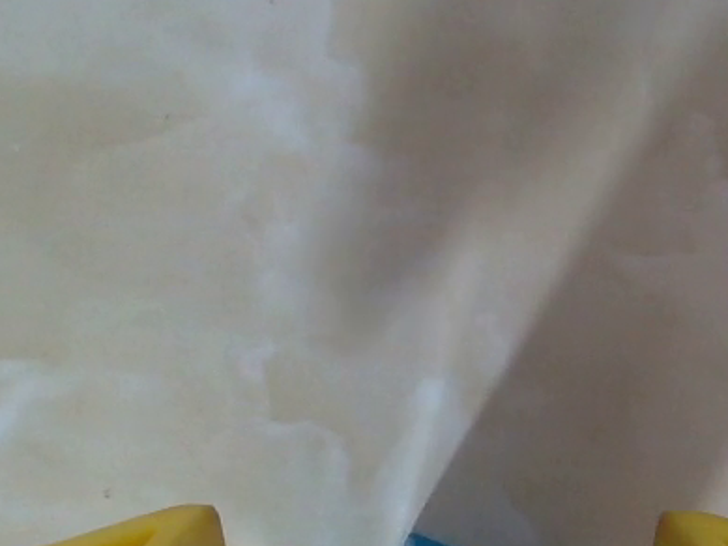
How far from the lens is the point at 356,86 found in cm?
11.4

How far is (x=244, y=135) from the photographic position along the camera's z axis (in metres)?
0.114

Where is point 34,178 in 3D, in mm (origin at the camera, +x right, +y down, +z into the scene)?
(-49, -14, 115)

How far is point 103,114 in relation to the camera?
115mm

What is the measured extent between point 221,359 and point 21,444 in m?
0.031

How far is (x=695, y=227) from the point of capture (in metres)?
0.111

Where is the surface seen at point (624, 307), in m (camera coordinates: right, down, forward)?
(0.040, 0.005, 0.111)

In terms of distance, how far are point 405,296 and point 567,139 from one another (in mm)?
35

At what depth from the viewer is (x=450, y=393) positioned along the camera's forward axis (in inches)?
4.36

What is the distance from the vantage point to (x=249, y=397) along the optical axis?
0.111 meters

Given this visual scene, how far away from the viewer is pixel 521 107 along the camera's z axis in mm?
113

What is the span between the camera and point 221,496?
0.363ft

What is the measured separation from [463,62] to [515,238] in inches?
1.13

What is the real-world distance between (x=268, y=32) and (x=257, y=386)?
0.054 m

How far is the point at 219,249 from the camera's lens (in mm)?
113

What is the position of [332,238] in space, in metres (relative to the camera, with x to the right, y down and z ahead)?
(-0.005, -0.005, 0.113)

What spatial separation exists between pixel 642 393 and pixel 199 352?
6.8cm

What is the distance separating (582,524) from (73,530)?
75 mm
